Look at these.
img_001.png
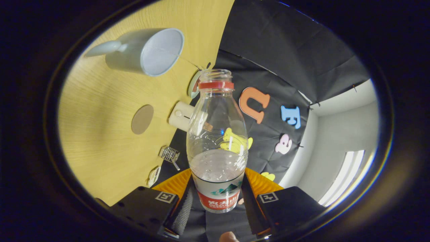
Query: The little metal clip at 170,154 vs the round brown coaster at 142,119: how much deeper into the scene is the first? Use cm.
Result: 25.3
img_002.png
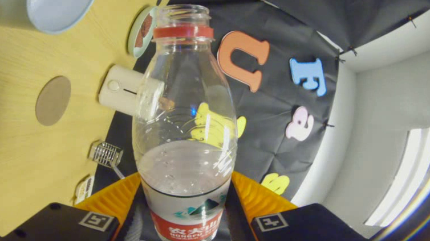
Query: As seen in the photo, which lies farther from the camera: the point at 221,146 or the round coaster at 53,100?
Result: round coaster at 53,100
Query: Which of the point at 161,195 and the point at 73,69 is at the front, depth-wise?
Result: point at 161,195
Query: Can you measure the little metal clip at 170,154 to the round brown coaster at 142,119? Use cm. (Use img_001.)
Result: 32.6
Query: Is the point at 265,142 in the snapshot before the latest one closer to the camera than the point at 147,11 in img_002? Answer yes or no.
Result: No
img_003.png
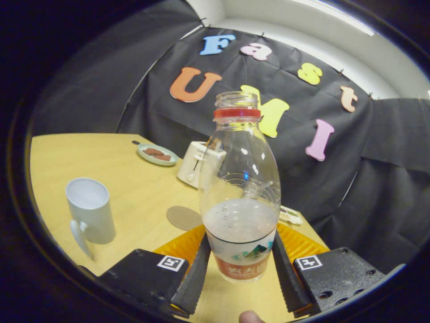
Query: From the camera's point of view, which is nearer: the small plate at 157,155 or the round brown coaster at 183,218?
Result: round brown coaster
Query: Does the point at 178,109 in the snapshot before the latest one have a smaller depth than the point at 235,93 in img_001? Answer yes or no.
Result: Yes
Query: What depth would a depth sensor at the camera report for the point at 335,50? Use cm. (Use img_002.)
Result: 129.5
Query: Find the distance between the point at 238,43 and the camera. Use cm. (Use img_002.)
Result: 91.8
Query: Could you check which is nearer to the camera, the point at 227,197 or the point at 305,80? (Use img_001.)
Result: point at 227,197
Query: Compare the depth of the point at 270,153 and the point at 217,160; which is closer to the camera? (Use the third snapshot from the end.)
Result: point at 217,160
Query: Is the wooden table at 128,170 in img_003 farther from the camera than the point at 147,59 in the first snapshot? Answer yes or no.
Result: Yes
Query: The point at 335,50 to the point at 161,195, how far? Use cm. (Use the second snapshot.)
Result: 179.5
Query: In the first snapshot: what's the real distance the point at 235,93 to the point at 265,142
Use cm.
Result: 59.8
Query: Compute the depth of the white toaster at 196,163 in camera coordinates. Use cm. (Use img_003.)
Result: 48.9
